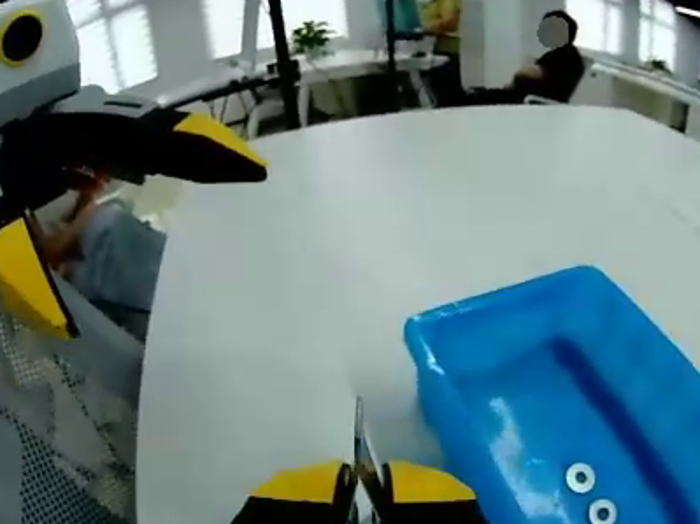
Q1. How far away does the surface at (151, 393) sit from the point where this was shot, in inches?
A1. 8.1 inches.

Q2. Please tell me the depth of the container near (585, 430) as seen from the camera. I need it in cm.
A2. 15.2 centimetres.

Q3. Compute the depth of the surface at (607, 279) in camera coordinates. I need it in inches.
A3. 6.6 inches.

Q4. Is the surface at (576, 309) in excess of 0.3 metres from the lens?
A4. No.

